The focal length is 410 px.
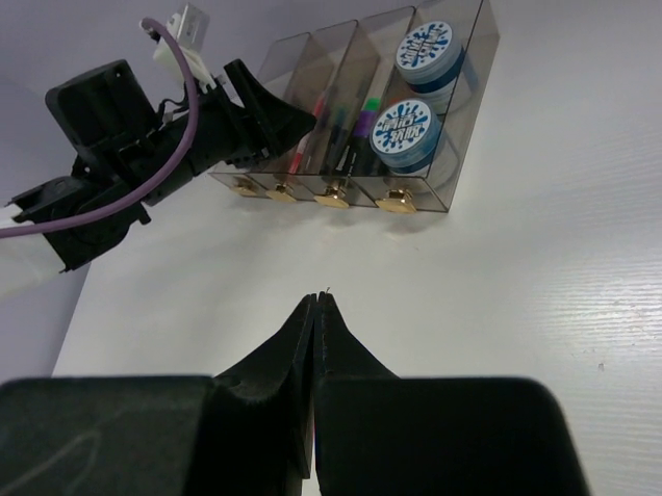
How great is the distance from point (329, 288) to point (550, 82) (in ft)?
0.977

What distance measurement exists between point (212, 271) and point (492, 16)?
452mm

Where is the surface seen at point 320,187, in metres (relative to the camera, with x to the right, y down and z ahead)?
(-0.012, -0.066, 0.451)

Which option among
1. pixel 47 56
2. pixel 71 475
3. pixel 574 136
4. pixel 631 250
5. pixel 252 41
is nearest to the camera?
pixel 71 475

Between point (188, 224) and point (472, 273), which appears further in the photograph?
point (188, 224)

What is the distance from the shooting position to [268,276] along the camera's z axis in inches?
19.70

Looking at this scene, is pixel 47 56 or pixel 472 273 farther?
pixel 47 56

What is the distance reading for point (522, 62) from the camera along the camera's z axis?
0.418 meters

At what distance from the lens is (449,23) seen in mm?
398

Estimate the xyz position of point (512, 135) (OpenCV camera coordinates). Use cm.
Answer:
(17.4, -10.8, 39.2)

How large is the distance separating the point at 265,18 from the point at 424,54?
299 millimetres

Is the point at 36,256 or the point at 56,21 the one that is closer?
the point at 36,256

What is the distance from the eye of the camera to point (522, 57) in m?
0.421

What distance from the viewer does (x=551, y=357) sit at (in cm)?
30.0

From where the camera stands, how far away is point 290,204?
1.741 ft

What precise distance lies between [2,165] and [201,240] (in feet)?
1.390

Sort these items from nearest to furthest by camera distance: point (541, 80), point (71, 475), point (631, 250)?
point (71, 475) < point (631, 250) < point (541, 80)

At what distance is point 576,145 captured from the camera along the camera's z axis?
1.160 ft

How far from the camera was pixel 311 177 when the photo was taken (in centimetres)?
43.1

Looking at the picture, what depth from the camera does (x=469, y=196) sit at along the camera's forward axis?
392 millimetres

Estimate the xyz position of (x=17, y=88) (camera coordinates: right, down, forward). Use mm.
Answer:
(-580, -294, 755)

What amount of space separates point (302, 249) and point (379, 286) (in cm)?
12.0

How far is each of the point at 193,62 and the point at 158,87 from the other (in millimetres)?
424
